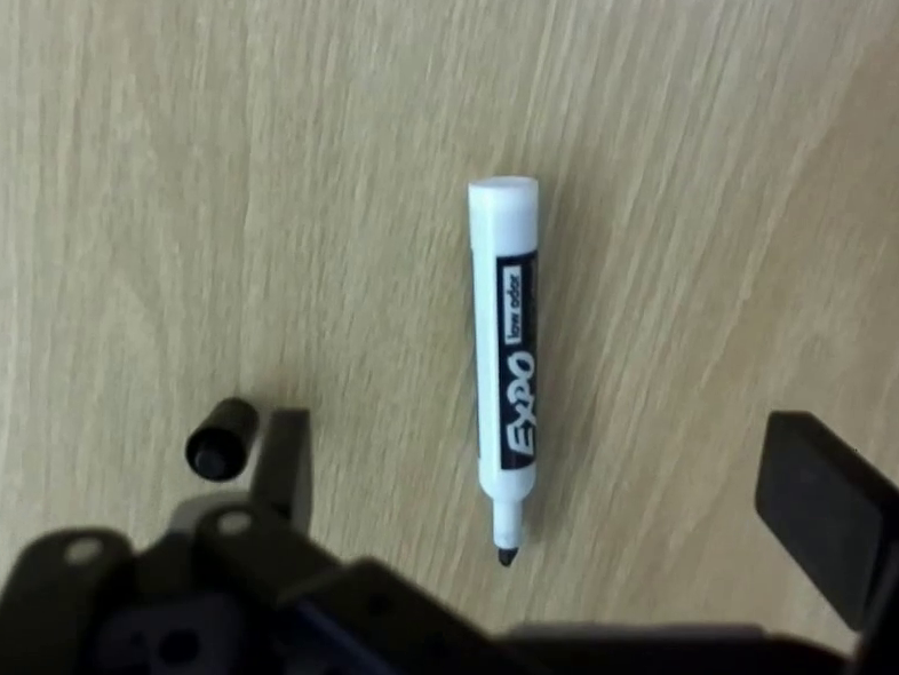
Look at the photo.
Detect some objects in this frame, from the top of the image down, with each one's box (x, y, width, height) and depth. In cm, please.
1. white dry-erase marker: [469, 176, 70, 390]; 21.7 cm
2. black marker cap: [185, 398, 73, 84]; 24.0 cm

